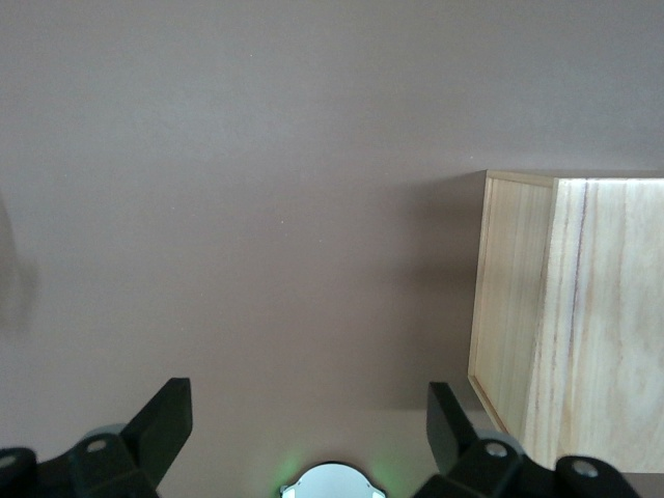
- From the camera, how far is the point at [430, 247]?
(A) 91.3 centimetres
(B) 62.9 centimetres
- B
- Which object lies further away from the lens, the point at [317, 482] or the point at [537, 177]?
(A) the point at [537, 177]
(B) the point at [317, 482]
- B
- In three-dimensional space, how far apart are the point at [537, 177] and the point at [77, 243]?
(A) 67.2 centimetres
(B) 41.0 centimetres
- A
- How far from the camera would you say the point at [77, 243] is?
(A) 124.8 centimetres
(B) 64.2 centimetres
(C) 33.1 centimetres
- B
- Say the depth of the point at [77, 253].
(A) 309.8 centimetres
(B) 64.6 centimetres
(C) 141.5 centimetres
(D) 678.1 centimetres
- B
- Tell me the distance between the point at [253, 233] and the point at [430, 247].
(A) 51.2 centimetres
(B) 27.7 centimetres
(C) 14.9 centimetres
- B
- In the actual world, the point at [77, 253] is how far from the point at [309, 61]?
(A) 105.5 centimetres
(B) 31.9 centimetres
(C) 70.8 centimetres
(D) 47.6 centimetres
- D
